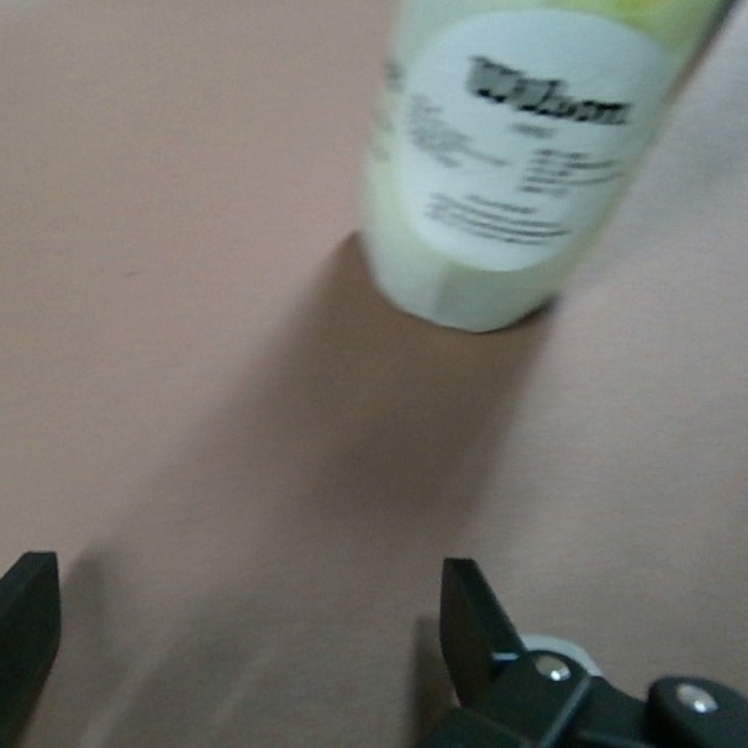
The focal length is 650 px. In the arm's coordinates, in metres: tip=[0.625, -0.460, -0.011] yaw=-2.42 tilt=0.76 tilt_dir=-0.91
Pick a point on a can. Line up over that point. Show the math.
Can: pixel (525, 143)
Where the gripper would land: (251, 598)
Gap right in the picture ≈ 0.061 m
Gap up in the picture ≈ 0.070 m
Picture right, in the arm's axes = (cos(yaw), sin(yaw)) = (cos(-2.42), sin(-2.42)) = (-0.751, -0.661)
Picture up, in the arm's axes = (-sin(yaw), cos(yaw)) = (0.661, -0.751)
Move = gap right × picture right + gap up × picture up = 0.061 × (-0.751, -0.661) + 0.070 × (0.661, -0.751) = (0.000, -0.093) m
Goal = tip + move = (0.625, -0.460) + (0.000, -0.093) = (0.625, -0.553) m
Length of the move = √(0.000² + (-0.093)²) = 0.093 m
Lined up to begin with (within 0.02 m)? 0.093 ≥ 0.02, so no
